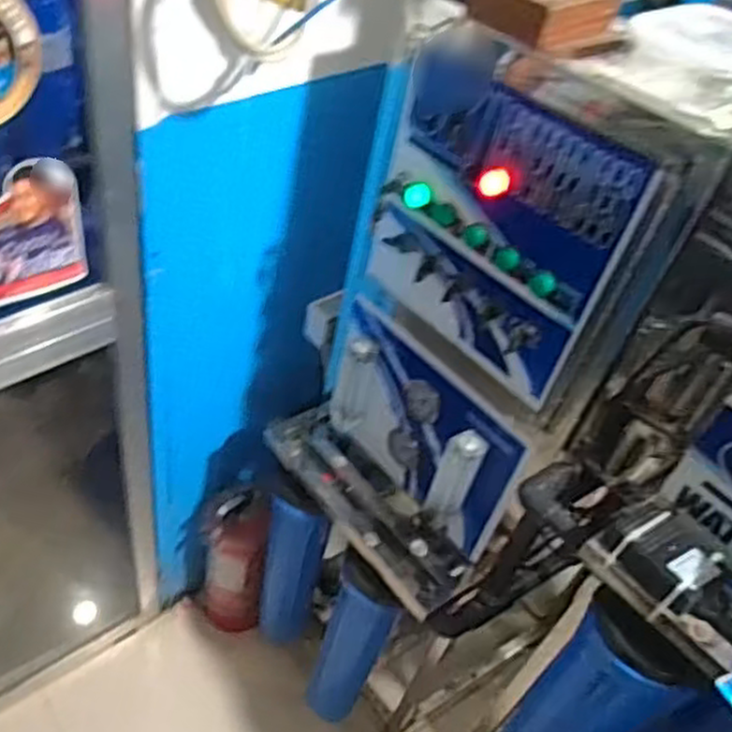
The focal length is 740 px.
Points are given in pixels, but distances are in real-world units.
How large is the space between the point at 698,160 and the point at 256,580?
1.12 m

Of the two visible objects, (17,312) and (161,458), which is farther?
(161,458)

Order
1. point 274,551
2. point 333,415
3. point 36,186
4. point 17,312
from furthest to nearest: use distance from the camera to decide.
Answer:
point 274,551 → point 333,415 → point 17,312 → point 36,186

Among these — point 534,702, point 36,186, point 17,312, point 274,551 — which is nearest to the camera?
point 36,186

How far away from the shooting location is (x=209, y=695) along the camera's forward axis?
4.987 feet

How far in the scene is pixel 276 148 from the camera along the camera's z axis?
1.07 m

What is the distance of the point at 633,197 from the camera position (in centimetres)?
75.7

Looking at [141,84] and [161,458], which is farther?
[161,458]

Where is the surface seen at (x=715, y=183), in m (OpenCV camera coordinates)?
(0.288, -0.153, 0.719)

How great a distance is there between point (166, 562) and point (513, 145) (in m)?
1.13

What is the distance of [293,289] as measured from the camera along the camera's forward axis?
1260 mm

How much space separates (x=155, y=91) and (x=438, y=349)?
0.48 meters

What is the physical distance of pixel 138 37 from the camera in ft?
2.63

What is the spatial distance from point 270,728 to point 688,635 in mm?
1029

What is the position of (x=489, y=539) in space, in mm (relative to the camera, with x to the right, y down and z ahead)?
(165, 251, 1098)

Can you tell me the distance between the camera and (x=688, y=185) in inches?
28.49

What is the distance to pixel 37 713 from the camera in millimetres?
1429

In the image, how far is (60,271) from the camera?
0.91 metres

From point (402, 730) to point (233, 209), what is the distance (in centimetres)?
116.9

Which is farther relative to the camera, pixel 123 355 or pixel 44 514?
pixel 44 514

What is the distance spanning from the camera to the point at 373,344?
44.15 inches

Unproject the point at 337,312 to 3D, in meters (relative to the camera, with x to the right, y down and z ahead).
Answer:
(-0.053, -0.081, 1.173)

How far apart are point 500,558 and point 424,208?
504 millimetres
